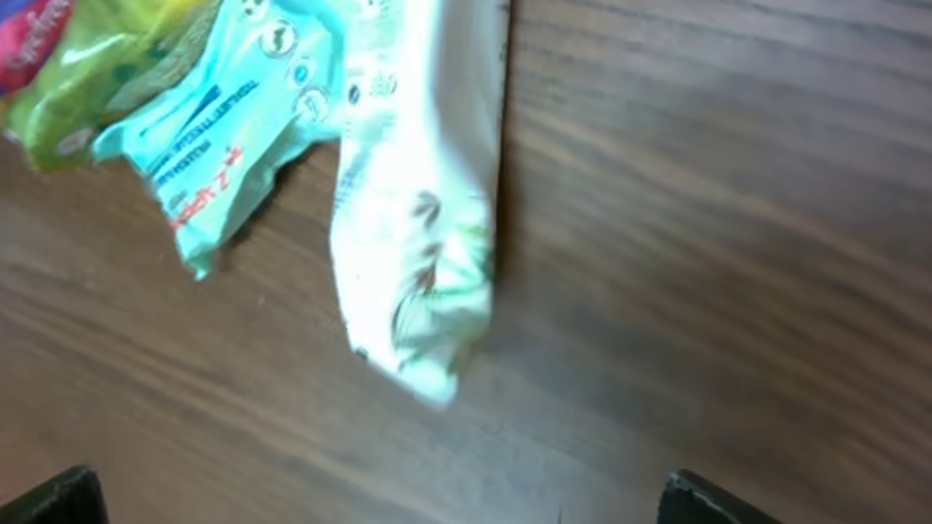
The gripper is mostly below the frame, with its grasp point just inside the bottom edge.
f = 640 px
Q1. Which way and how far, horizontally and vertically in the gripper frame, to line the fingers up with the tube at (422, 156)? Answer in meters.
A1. 0.013 meters to the right and 0.023 meters up

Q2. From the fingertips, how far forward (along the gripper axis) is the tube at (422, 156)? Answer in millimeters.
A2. 116 millimeters

